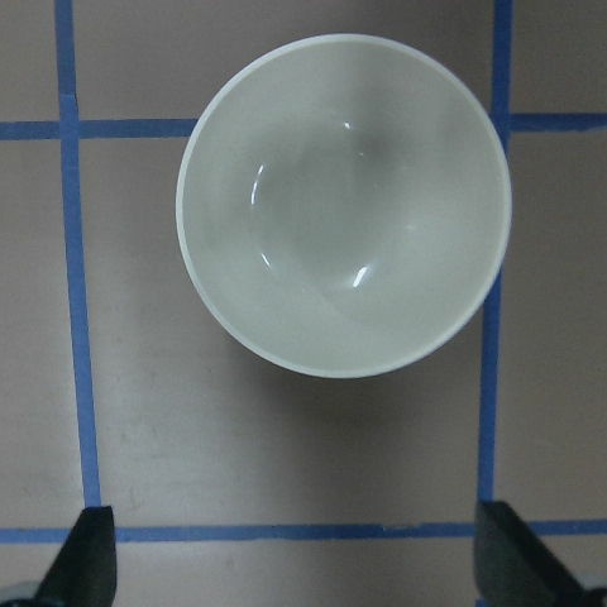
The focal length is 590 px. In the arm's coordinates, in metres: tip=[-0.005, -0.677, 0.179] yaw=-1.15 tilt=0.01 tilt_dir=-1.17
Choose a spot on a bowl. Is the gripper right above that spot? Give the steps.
Bowl: pixel (344, 189)
Going straight down, the gripper lands at: (266, 366)
Offset right in the image ≈ 0.047 m
Offset up in the image ≈ 0.102 m
Image right, in the arm's axes = (cos(yaw), sin(yaw)) = (cos(-1.15), sin(-1.15)) = (0.408, -0.913)
Image up, in the arm's axes = (-sin(yaw), cos(yaw)) = (0.913, 0.408)
Move = offset right · image right + offset up · image up = 0.047 · (0.408, -0.913) + 0.102 · (0.913, 0.408) = (0.112, -0.001) m
Goal = tip + move = (-0.005, -0.677) + (0.112, -0.001) = (0.107, -0.678) m
Length of the move = √(0.112² + (-0.001)²) = 0.112 m
Lined up (within 0.02 m)? 0.112 ≥ 0.02, so no
